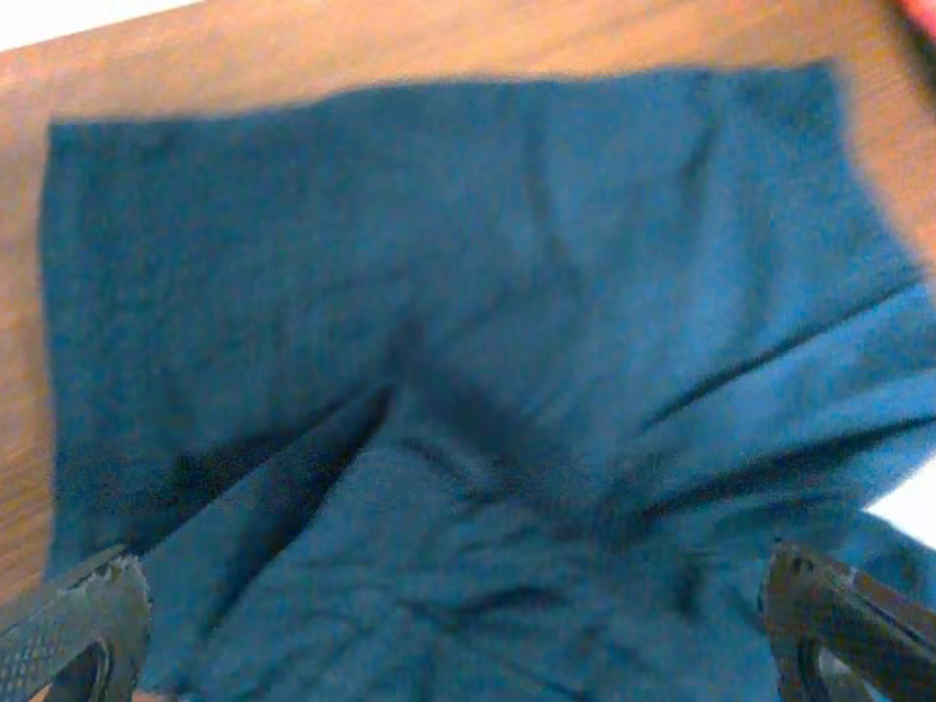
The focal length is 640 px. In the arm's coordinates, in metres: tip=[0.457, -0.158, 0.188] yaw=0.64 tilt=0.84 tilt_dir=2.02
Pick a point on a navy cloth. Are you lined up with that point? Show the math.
Navy cloth: pixel (507, 344)
Going straight down, the gripper lands at: (364, 585)
Error right in the picture ≈ 0.068 m
Error up in the picture ≈ 0.119 m
Picture right, in the arm's axes = (cos(yaw), sin(yaw)) = (cos(0.64), sin(0.64)) = (0.802, 0.597)
Picture up, in the arm's axes = (-sin(yaw), cos(yaw)) = (-0.597, 0.802)
Move = error right * picture right + error up * picture up = 0.068 * (0.802, 0.597) + 0.119 * (-0.597, 0.802) = (-0.017, 0.136) m
New position = tip + move = (0.457, -0.158) + (-0.017, 0.136) = (0.440, -0.022) m
Length of the move = sqrt((-0.017)^2 + 0.136^2) = 0.137 m
Lined up (within 0.02 m)? 0.137 >= 0.02, so no
